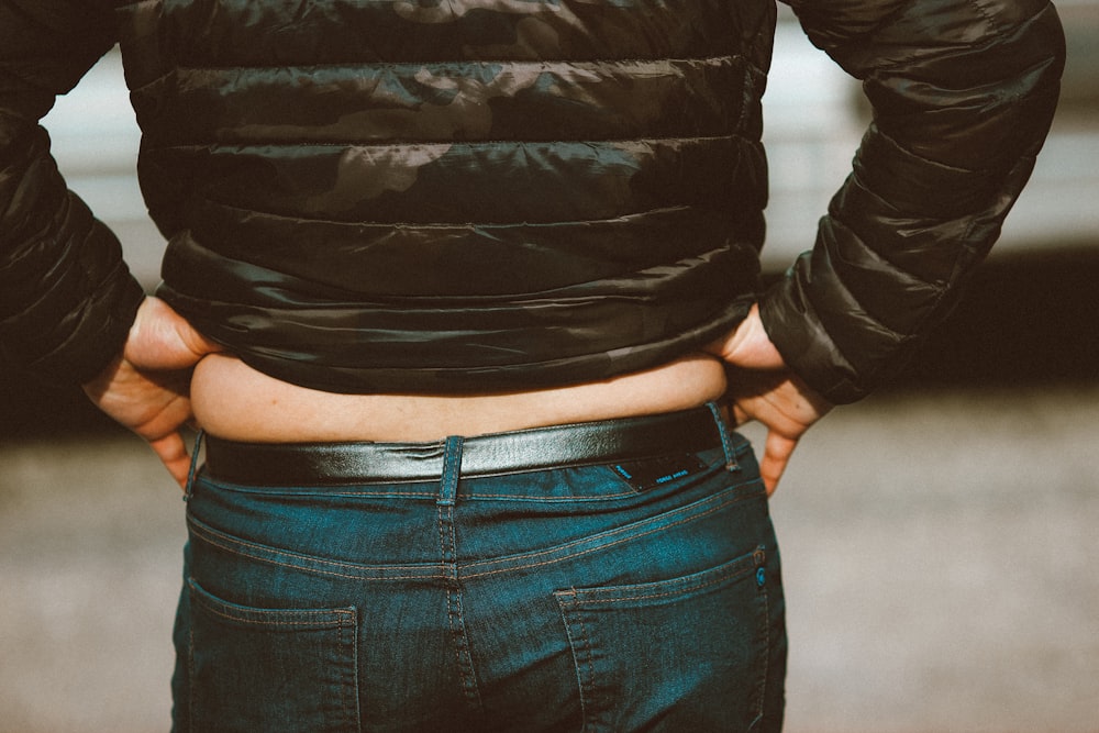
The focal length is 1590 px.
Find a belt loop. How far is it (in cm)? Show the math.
Pixel: (193, 466)
Opposite edges: (186, 500), (200, 430)
Apparent span = √((200 − 186)² + (500 − 430)²) = 71 px
Actual span ≈ 4.8 cm
Depth = focal length × actual span / apparent span = 1590 × 4.8 / 71 = 107.5 cm
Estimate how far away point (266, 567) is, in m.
0.969
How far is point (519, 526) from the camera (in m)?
0.956
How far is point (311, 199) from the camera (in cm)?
95.9
